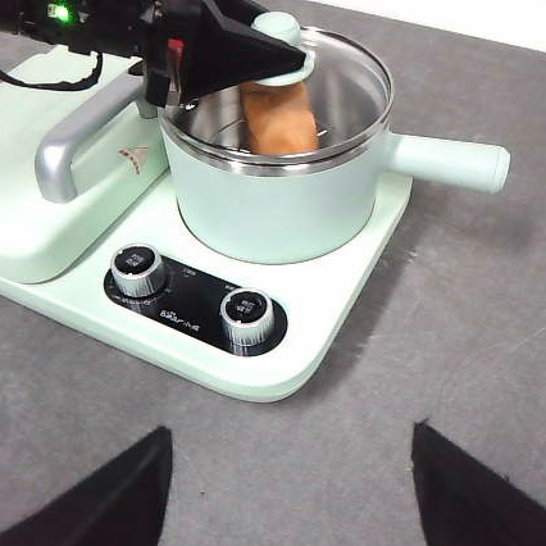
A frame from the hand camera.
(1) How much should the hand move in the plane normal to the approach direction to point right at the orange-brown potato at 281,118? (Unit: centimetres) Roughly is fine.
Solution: The in-plane displacement from the gripper axis to the orange-brown potato at 281,118 amounts to 1 centimetre to the left and 5 centimetres up.
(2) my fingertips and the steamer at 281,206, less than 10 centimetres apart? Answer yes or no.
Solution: no
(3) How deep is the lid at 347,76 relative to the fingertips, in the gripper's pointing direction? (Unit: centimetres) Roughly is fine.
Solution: About 34 centimetres along the axis.
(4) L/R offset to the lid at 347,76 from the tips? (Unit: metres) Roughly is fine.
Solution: For the lid at 347,76: 0.04 metres to the right.
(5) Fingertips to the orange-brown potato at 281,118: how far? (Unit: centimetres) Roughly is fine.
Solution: Distance is 30 centimetres.
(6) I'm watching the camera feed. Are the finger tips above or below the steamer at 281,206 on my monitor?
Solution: The finger tips appear below the steamer at 281,206 in the photo.
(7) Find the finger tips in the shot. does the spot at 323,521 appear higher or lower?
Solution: In the shot, the spot at 323,521 appears lower than the finger tips.
